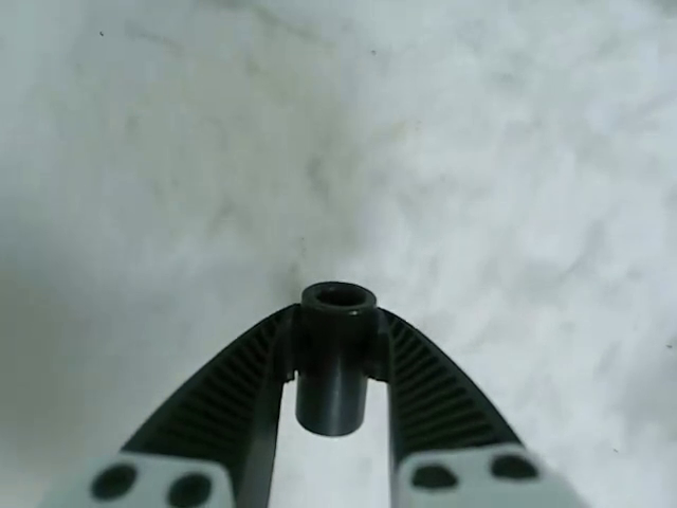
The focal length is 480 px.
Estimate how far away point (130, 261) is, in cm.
13.6
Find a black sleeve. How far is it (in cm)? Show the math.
Location: (334, 364)
Opposite edges: (340, 283), (340, 436)
Size in pixels = 436 - 283 = 153 px
Real size ≈ 4.0 cm
Distance = focal length × real size / size in pixels = 480 × 4.0 / 153 = 12.5 cm
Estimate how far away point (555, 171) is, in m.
0.136
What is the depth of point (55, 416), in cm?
14.3
